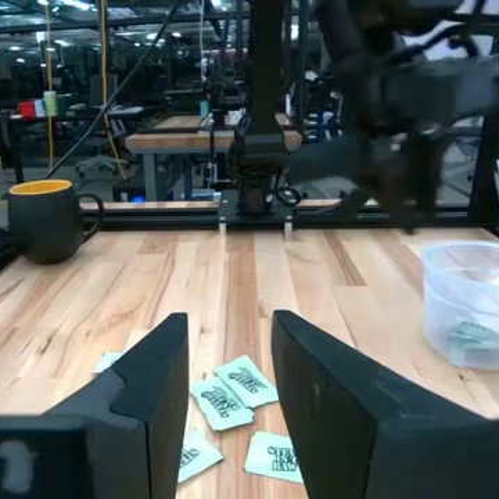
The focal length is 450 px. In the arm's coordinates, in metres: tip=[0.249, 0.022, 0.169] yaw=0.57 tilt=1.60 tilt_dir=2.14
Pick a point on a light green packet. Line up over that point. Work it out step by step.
Light green packet: pixel (200, 455)
Going straight down, the gripper lands: below the picture
Offset right in the picture ≈ -0.014 m
Offset up in the picture ≈ 0.149 m
Picture right, in the arm's axes = (cos(yaw), sin(yaw)) = (cos(0.57), sin(0.57)) = (0.842, 0.540)
Picture up, in the arm's axes = (-sin(yaw), cos(yaw)) = (-0.540, 0.842)
Move = offset right × picture right + offset up × picture up = -0.014 × (0.842, 0.540) + 0.149 × (-0.540, 0.842) = (-0.092, 0.118) m
Target = tip + move = (0.249, 0.022) + (-0.092, 0.118) = (0.157, 0.140) m
Distance to move = √((-0.092)² + 0.118²) = 0.150 m
Lined up before the move (within 0.02 m)? 0.150 ≥ 0.02, so no
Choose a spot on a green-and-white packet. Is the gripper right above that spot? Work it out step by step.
Green-and-white packet: pixel (237, 373)
Going straight down, the gripper lands: below the picture
Offset right in the picture ≈ 0.021 m
Offset up in the picture ≈ 0.238 m
Picture right, in the arm's axes = (cos(yaw), sin(yaw)) = (cos(0.57), sin(0.57)) = (0.842, 0.540)
Picture up, in the arm's axes = (-sin(yaw), cos(yaw)) = (-0.540, 0.842)
Move = offset right × picture right + offset up × picture up = 0.021 × (0.842, 0.540) + 0.238 × (-0.540, 0.842) = (-0.111, 0.212) m
Target = tip + move = (0.249, 0.022) + (-0.111, 0.212) = (0.138, 0.234) m
Distance to move = √((-0.111)² + 0.212²) = 0.239 m
Lined up (within 0.02 m)? 0.239 ≥ 0.02, so no
